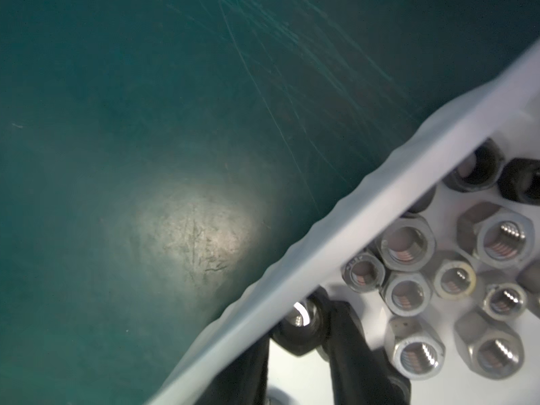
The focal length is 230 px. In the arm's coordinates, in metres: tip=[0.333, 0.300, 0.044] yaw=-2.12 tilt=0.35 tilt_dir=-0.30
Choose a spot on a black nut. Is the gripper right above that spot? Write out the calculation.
Black nut: pixel (297, 327)
Where the gripper would land: (302, 329)
Gap right in the image ≈ -0.003 m
Gap up in the image ≈ 0.004 m
Image right, in the arm's axes = (cos(yaw), sin(yaw)) = (cos(-2.12), sin(-2.12)) = (-0.522, -0.853)
Image up, in the arm's axes = (-sin(yaw), cos(yaw)) = (0.853, -0.522)
Move = gap right · image right + gap up · image up = -0.003 · (-0.522, -0.853) + 0.004 · (0.853, -0.522) = (0.005, 0.000) m
New position = tip + move = (0.333, 0.300) + (0.005, 0.000) = (0.338, 0.300) m
Distance to move = √(0.005² + 0.000²) = 0.005 m
Lined up (within 0.02 m)? 0.005 < 0.02, so yes
